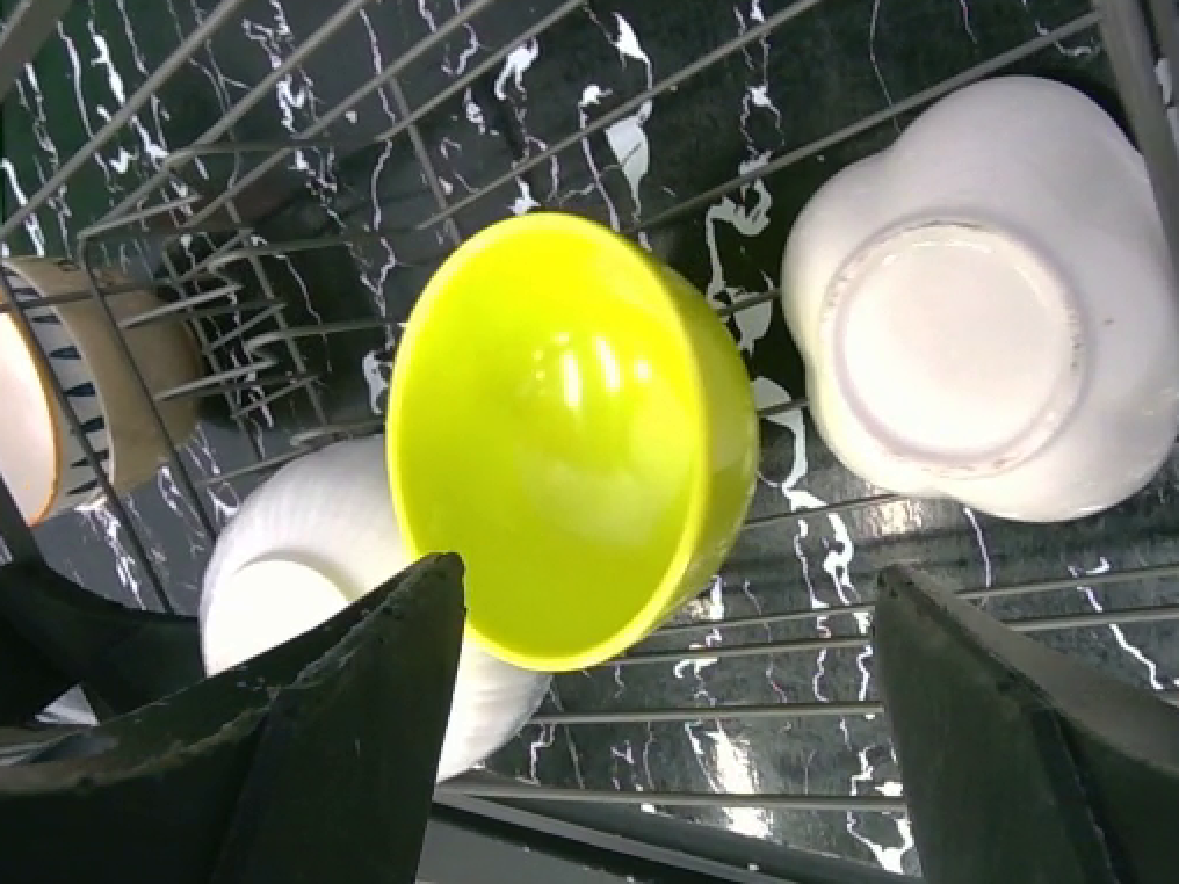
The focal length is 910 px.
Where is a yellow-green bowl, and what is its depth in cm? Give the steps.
Position in the image: (576, 428)
Opposite edges: (445, 266), (682, 601)
Size in pixels = √((682 - 445)² + (601 - 266)²) = 410 px
Physical size ≈ 10.3 cm
Depth = focal length · physical size / size in pixels = 910 · 10.3 / 410 = 22.9 cm
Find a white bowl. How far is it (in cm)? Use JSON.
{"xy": [982, 302], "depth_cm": 17.0}
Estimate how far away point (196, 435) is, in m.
0.458
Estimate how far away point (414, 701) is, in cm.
12.3
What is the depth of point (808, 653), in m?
0.302
